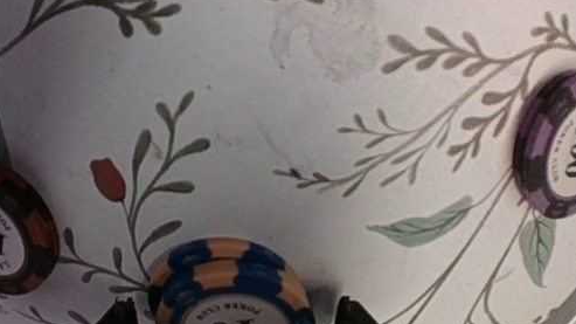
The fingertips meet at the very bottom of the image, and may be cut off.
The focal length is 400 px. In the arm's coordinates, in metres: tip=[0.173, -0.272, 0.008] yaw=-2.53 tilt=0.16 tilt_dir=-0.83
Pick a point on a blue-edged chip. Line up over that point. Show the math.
Blue-edged chip: at (234, 319)
Spot straight below the gripper: (236, 320)
Error right in the picture ≈ -0.001 m
Error up in the picture ≈ 0.004 m
Picture right, in the arm's axes = (cos(yaw), sin(yaw)) = (cos(-2.53), sin(-2.53)) = (-0.819, -0.574)
Picture up, in the arm's axes = (-sin(yaw), cos(yaw)) = (0.574, -0.819)
Move = error right × picture right + error up × picture up = -0.001 × (-0.819, -0.574) + 0.004 × (0.574, -0.819) = (0.003, -0.003) m
Target = tip + move = (0.173, -0.272) + (0.003, -0.003) = (0.176, -0.275) m
Length of the move = √(0.003² + (-0.003)²) = 0.004 m
Lined up to begin with (within 0.02 m)? 0.004 < 0.02, so yes
